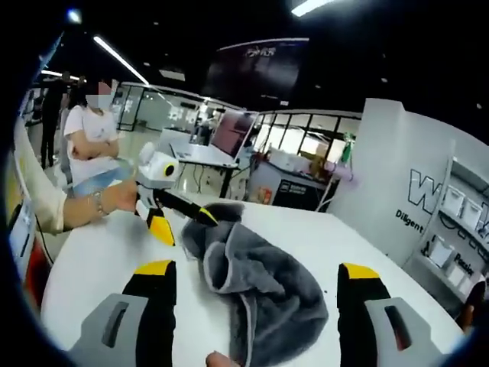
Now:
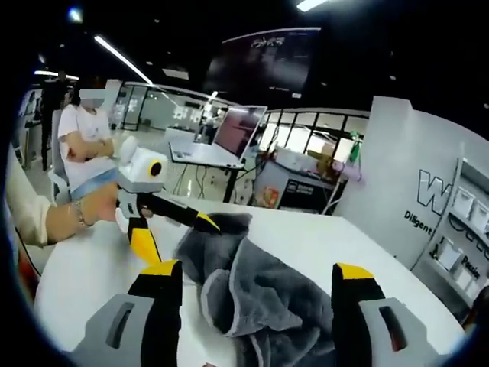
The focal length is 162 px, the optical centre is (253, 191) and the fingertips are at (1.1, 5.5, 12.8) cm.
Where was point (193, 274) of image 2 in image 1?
[196, 250]
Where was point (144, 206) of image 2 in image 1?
[157, 199]
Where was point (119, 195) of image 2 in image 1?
[139, 189]
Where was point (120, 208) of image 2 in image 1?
[141, 200]
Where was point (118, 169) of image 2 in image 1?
[131, 168]
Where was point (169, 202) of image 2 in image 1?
[177, 198]
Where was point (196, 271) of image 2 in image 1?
[198, 248]
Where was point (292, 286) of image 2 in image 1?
[276, 260]
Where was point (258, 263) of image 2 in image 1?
[249, 242]
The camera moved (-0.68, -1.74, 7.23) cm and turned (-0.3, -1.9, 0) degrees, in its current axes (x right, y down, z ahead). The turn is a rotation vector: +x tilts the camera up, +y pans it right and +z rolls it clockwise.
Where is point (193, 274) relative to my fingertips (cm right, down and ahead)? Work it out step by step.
In image 1: (196, 250)
Lens distortion: too large to triangulate
Depth by eye: about 24.2 cm
Right of the camera: about -10.5 cm
Down from the camera: about 14.4 cm
Offset = (right, down, depth) - fingertips = (-10.5, 14.4, 24.2) - (1.1, 5.5, 12.8) = (-11.6, 8.9, 11.4) cm
If I closed now, would that point be between the fingertips? no
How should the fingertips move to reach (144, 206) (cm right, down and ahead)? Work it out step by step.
In image 1: (157, 199)
Lens distortion: too large to triangulate
Depth by eye: about 21.9 cm
Right of the camera: about -17.7 cm
Down from the camera: about 2.4 cm
Offset = (right, down, depth) - fingertips = (-17.7, 2.4, 21.9) - (1.1, 5.5, 12.8) = (-18.8, -3.1, 9.1) cm
If I closed now, would that point be between the fingertips? no
